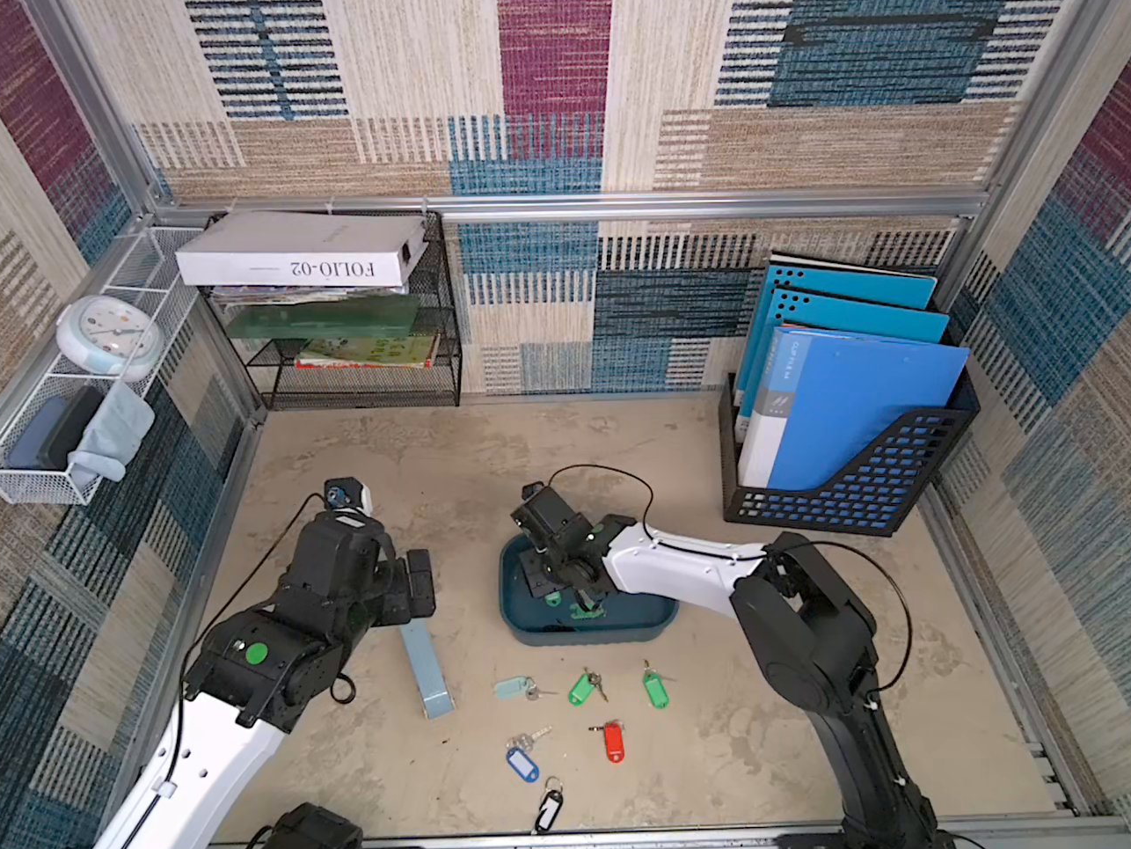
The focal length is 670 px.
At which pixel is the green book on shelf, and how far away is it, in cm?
(379, 315), 103.4 cm
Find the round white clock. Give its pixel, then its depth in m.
(109, 334), 0.763 m
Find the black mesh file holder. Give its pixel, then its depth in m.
(871, 495), 0.974 m
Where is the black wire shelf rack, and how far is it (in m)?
(302, 347), 1.033 m
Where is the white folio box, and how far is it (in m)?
(326, 246), 0.832 m
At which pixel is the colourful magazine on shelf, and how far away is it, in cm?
(375, 350), 102.2 cm
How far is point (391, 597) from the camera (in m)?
0.65
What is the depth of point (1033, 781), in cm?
82.9
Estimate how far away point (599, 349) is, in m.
1.20
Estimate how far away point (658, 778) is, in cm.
82.5
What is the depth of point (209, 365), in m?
1.14
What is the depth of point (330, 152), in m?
0.90
